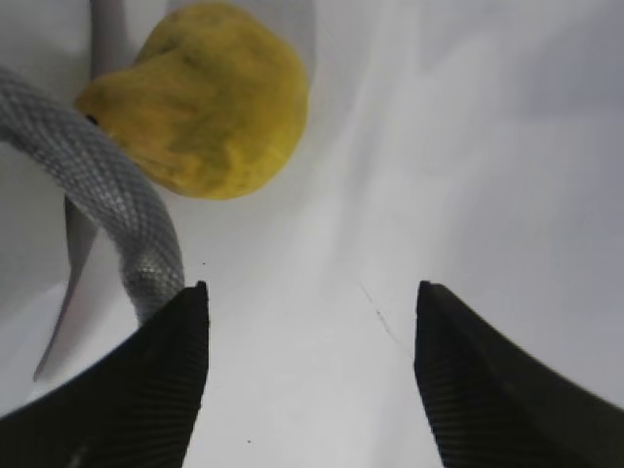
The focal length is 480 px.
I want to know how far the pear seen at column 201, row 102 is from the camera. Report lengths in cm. The pear seen at column 201, row 102 sits about 15.0 centimetres away.
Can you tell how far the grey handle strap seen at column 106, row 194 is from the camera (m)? The camera is 0.112 metres from the grey handle strap seen at column 106, row 194.
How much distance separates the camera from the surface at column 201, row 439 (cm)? Roughly 25.7 centimetres from the viewpoint.
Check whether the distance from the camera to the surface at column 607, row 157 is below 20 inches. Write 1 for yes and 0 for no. 1
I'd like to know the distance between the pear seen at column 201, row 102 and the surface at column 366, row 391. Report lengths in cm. 16.3 centimetres or so.
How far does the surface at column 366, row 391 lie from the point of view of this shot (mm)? Roughly 238 millimetres.
